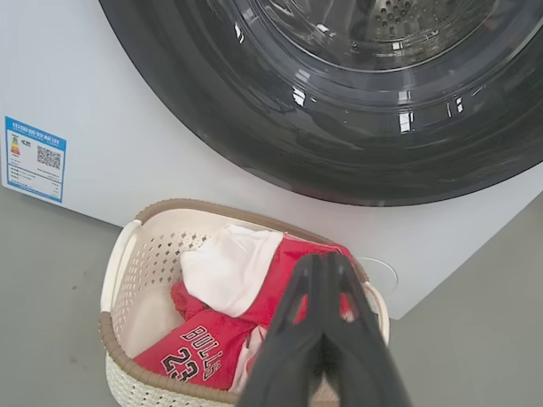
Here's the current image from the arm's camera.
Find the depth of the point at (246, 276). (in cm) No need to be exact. 52
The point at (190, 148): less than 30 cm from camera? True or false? false
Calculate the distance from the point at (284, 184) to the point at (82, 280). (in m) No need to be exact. 0.28
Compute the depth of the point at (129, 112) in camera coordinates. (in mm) 478
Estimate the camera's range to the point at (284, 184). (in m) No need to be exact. 0.48
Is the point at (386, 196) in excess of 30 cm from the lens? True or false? true
